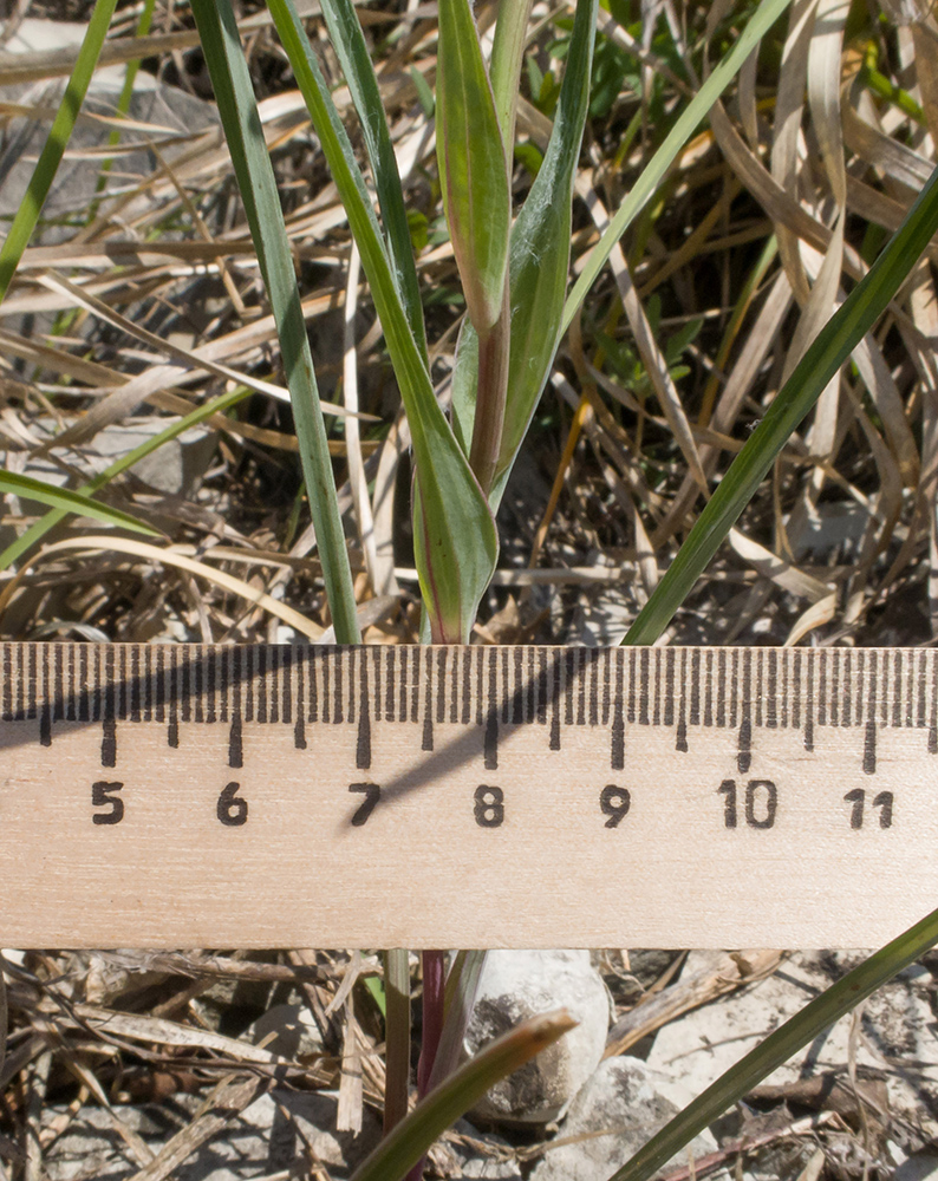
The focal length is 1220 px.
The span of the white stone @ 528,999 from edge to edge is 1.1 centimetres.
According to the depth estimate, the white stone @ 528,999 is 10.2 centimetres from the camera.
